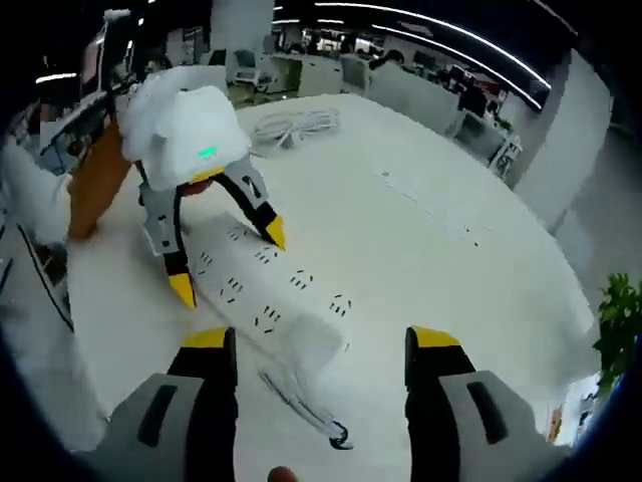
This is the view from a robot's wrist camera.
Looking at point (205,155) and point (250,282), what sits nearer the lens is point (205,155).
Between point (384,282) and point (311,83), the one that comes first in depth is point (384,282).
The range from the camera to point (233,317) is 18.5 centimetres.
